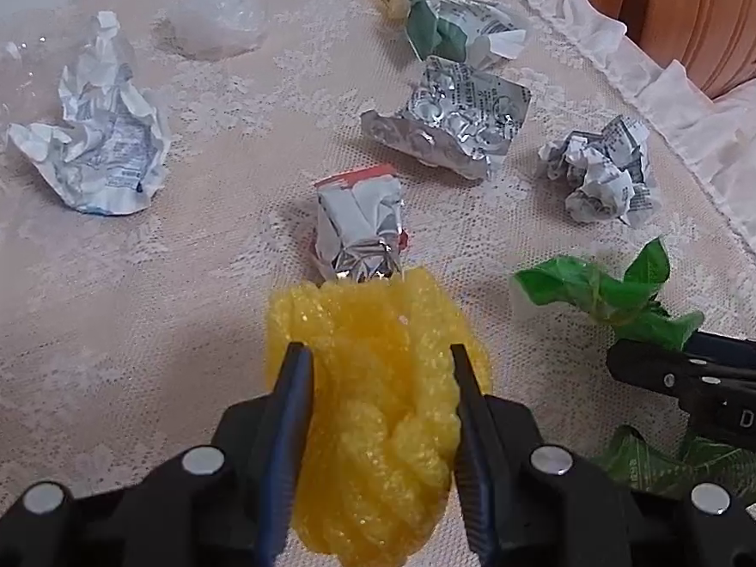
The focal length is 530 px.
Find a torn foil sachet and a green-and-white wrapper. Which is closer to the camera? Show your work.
Torn foil sachet: at (356, 228), depth ≈ 22.7 cm
Green-and-white wrapper: at (453, 27), depth ≈ 32.4 cm
Compare the depths: 22.7 < 32.4
Answer: torn foil sachet
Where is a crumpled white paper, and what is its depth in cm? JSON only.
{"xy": [94, 125], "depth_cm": 24.1}
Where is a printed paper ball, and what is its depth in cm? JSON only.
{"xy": [603, 181], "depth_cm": 25.0}
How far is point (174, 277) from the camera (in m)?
0.24
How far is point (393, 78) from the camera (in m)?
0.33
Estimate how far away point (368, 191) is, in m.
0.24
